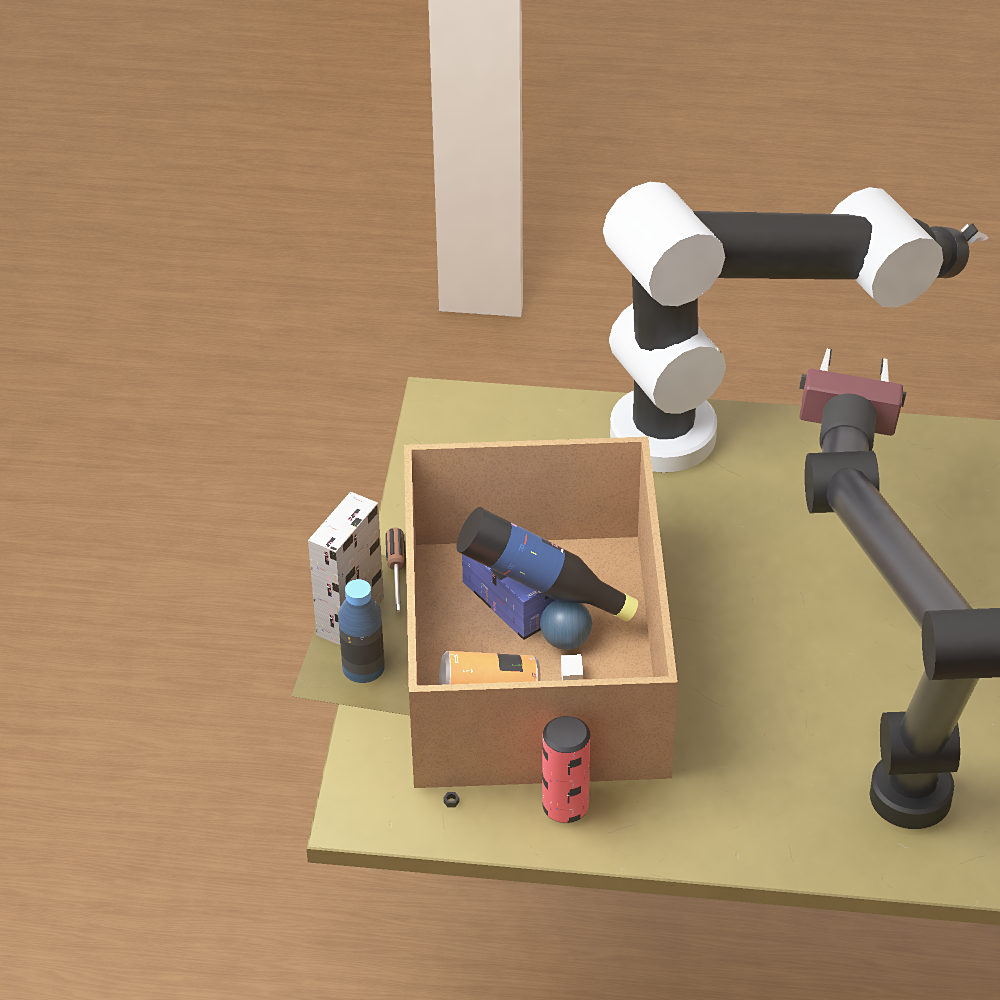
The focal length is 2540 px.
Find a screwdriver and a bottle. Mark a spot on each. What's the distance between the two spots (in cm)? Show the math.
Screwdriver: pixel (395, 557), depth ~ 318.5 cm
Bottle: pixel (538, 564), depth ~ 301.3 cm
Gap across the image ~ 17.7 cm
Depth gap = 318.5 - 301.3 = 17.2 cm
Straight-line distance = sqrt(gap across the image**2 + depth gap**2) = sqrt(17.7**2 + 17.2**2) = 24.7 cm
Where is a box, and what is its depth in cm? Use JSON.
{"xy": [344, 559], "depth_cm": 302.0}
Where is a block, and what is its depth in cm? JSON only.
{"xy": [571, 667], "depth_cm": 305.0}
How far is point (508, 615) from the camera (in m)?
3.11
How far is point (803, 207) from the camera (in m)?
4.90
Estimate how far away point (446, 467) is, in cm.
313.4
